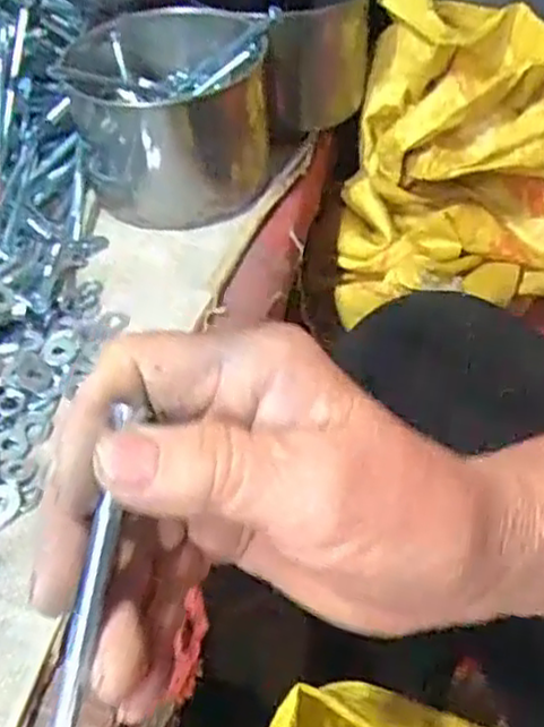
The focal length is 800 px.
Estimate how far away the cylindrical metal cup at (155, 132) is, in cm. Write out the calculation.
Edges: (166, 8), (166, 230)
Real size ≈ 15.3 cm
Size in pixels = 230 - 8 = 222 px
Distance = focal length · real size / size in pixels = 800 · 15.3 / 222 = 55.1 cm
